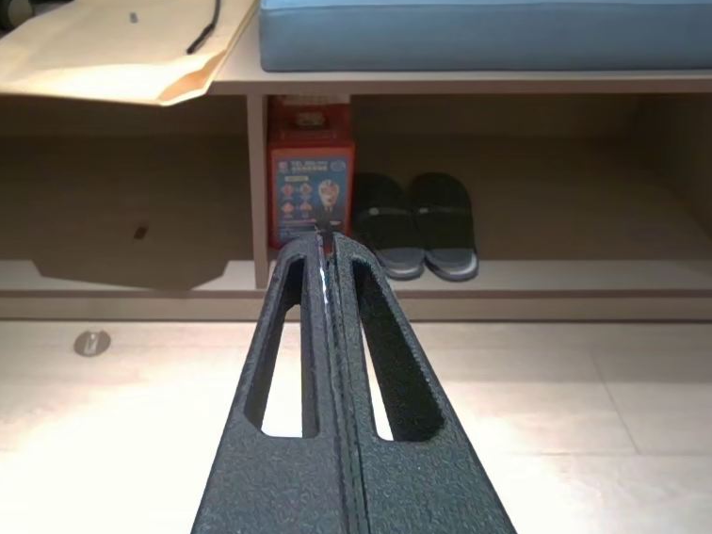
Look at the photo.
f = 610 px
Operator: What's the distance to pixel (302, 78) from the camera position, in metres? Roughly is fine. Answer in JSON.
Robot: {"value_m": 0.76}
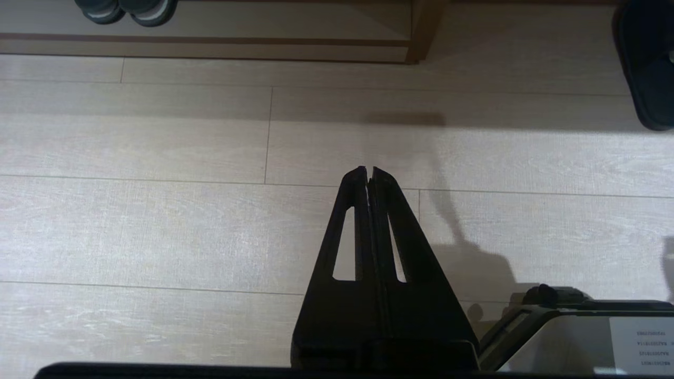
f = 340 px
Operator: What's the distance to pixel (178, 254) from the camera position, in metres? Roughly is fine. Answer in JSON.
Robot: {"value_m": 0.62}
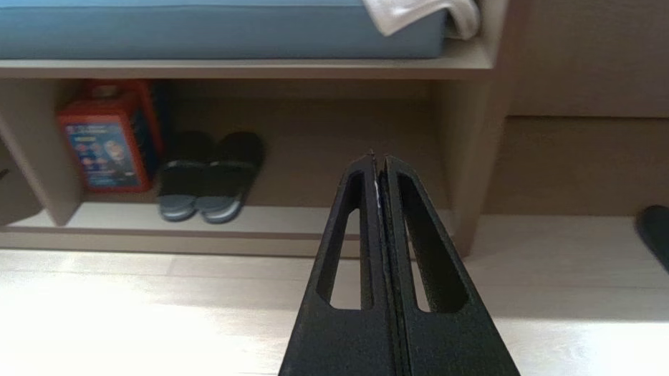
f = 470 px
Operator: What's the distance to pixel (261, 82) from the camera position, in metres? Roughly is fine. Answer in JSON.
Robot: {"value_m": 1.25}
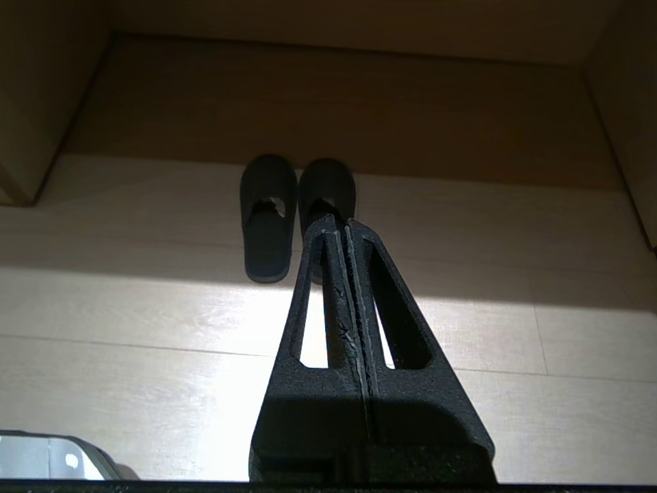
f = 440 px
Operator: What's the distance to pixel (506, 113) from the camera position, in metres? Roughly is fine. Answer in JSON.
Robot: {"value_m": 1.01}
